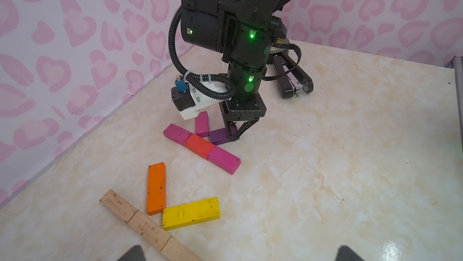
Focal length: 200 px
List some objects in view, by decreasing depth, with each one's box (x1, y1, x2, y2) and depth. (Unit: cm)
orange wooden block: [184, 134, 216, 160], 40.1 cm
orange wooden block: [147, 163, 166, 215], 34.9 cm
natural wooden block: [100, 189, 138, 222], 33.3 cm
yellow wooden block: [162, 198, 220, 230], 32.1 cm
natural wooden block: [128, 211, 171, 251], 30.9 cm

